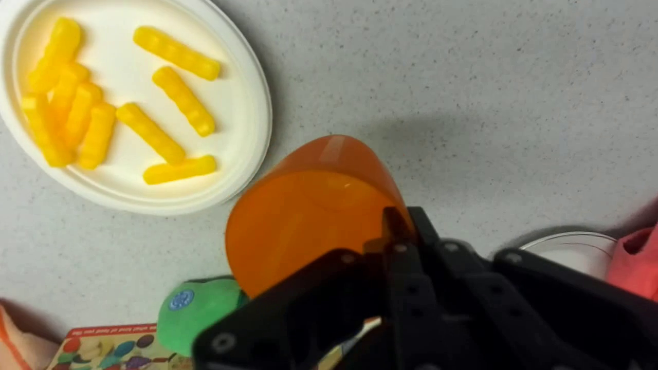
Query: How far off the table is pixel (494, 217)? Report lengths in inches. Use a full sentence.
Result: Relative to the table, the height of pixel (494, 217) is 0.0 in.
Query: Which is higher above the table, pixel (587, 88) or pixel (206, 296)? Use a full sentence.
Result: The one that's higher is pixel (206, 296).
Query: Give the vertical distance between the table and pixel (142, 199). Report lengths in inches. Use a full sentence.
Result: Measured up from the table, pixel (142, 199) is at 0.7 in.
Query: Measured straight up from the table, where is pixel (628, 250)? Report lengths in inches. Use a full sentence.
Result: Pixel (628, 250) is 0.9 in above the table.
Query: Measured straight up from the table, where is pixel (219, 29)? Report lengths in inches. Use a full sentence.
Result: Pixel (219, 29) is 0.7 in above the table.
